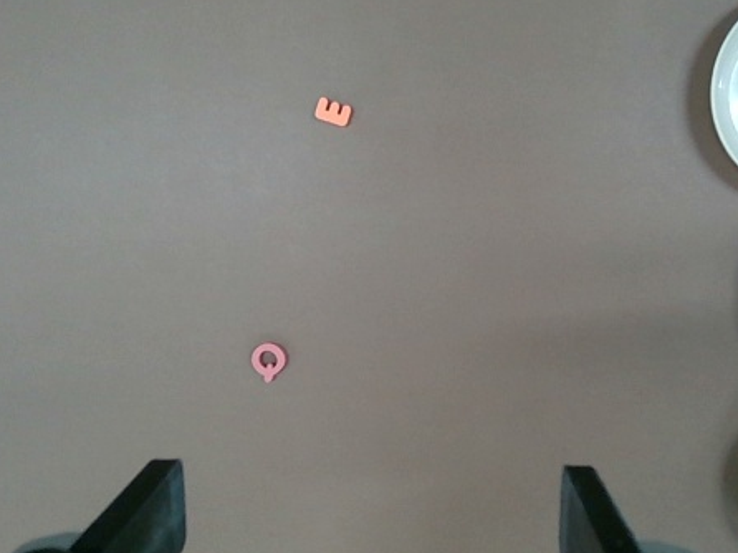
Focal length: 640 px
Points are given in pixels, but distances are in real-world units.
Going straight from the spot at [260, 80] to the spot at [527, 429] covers 17.1 in.
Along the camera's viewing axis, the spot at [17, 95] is 25.1 in out.
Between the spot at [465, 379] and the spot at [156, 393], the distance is 12.3 in.
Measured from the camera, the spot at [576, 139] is 23.8 in away.
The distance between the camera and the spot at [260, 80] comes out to 24.4 in.
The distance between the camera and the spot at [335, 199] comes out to 24.7 in.
